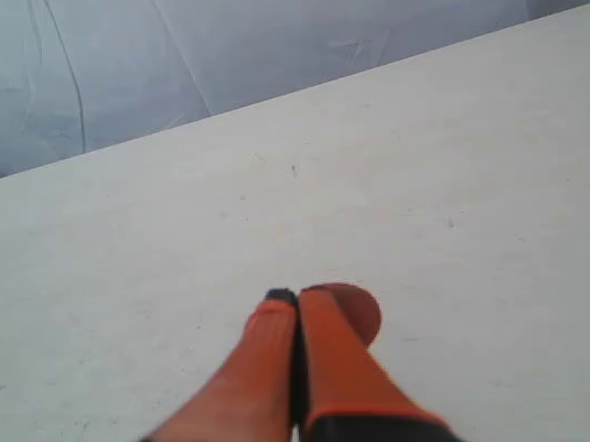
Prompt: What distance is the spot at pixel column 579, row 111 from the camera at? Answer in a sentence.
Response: The camera sees the spot at pixel column 579, row 111 at a depth of 46.6 centimeters.

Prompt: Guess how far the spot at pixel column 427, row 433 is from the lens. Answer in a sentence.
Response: Relative to the camera, the spot at pixel column 427, row 433 sits at a depth of 6.9 centimeters.

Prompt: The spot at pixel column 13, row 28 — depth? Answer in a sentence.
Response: The range from the camera to the spot at pixel column 13, row 28 is 75.7 centimeters.

